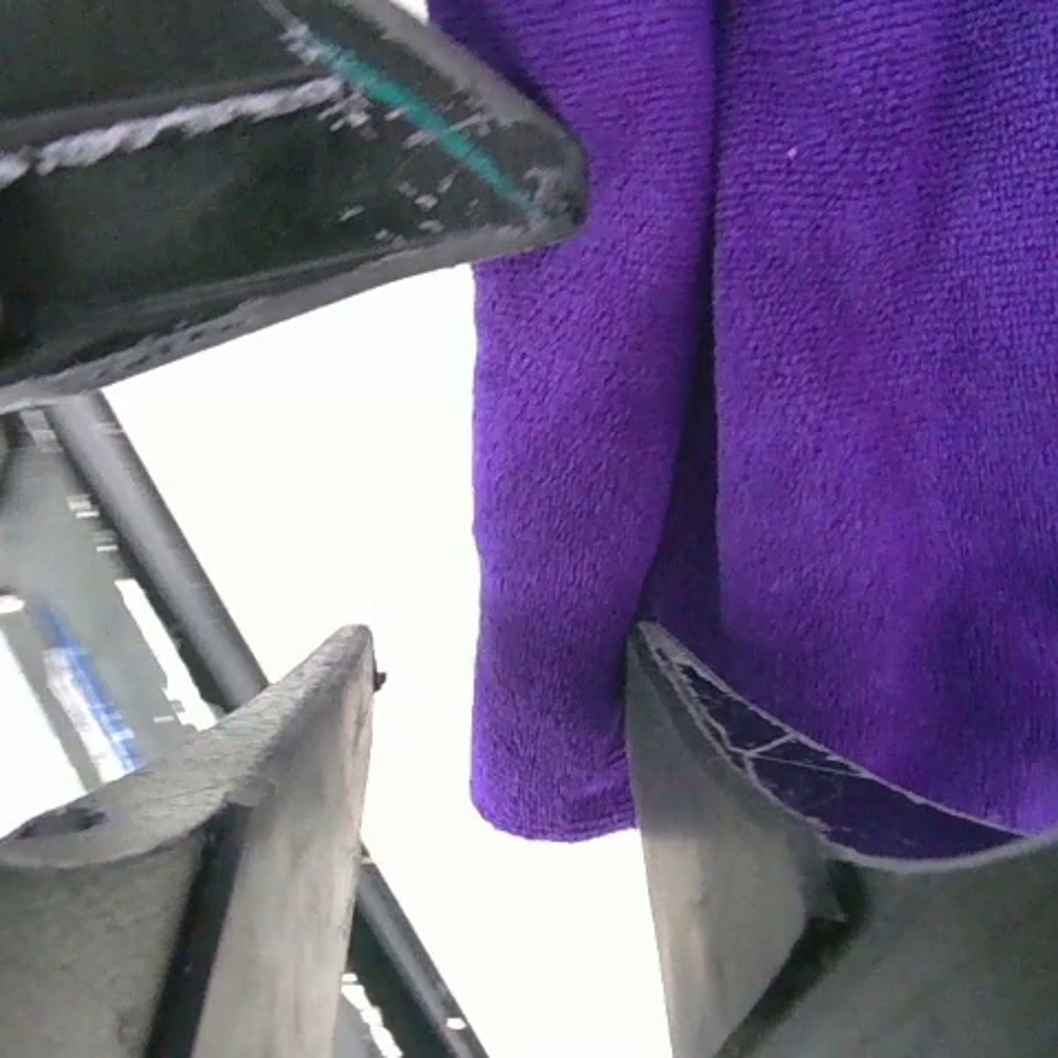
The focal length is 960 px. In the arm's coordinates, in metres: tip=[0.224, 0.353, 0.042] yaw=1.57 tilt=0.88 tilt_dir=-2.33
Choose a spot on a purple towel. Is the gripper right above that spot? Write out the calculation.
Purple towel: pixel (962, 413)
Going straight down, the gripper lands at: (496, 639)
Error right in the image ≈ 0.056 m
Error up in the image ≈ 0.040 m
Image right, in the arm's axes = (cos(yaw), sin(yaw)) = (cos(1.57), sin(1.57)) = (0.001, 1.000)
Image up, in the arm's axes = (-sin(yaw), cos(yaw)) = (-1.000, 0.001)
Move = error right * image right + error up * image up = 0.056 * (0.001, 1.000) + 0.040 * (-1.000, 0.001) = (-0.040, 0.056) m
Goal = tip + move = (0.224, 0.353) + (-0.040, 0.056) = (0.184, 0.409) m
Distance to move = sqrt((-0.040)^2 + 0.056^2) = 0.069 m
Lined up (within 0.02 m)? 0.069 >= 0.02, so no
